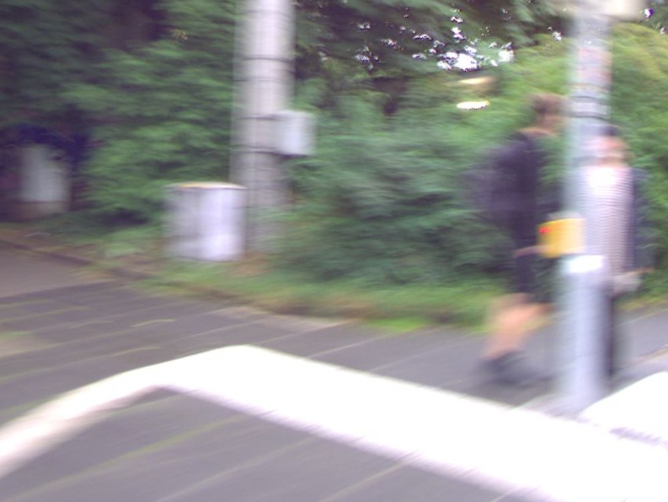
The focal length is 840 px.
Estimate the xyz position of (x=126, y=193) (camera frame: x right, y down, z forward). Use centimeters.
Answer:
(-281, -73, 1117)

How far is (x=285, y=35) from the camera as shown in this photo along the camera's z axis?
33.6 feet

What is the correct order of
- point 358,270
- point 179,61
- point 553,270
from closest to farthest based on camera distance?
point 553,270 < point 358,270 < point 179,61

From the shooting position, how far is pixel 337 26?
13076mm

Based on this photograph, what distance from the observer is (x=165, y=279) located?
29.0ft

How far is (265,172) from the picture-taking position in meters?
10.3

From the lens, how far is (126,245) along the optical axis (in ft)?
34.2

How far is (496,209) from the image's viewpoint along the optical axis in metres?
5.76

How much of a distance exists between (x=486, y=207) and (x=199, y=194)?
4.34 meters

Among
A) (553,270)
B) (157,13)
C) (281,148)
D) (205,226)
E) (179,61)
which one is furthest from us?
(157,13)

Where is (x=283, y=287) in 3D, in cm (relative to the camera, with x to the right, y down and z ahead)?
(-47, 32, 777)

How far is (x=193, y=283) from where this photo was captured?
849 cm

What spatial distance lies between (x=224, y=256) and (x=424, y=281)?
2338 millimetres

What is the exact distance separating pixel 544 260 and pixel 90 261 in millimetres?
6008

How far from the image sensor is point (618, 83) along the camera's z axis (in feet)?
34.0

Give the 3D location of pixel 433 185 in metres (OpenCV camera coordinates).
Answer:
(0.89, -0.60, 8.10)

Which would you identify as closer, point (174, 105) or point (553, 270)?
point (553, 270)

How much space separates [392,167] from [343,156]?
0.47 meters

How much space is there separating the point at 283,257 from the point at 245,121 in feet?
9.07

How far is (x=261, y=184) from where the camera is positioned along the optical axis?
10.3 m

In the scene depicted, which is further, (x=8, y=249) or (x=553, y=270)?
(x=8, y=249)

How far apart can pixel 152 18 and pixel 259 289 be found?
9927 millimetres

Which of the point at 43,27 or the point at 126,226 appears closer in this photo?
the point at 126,226
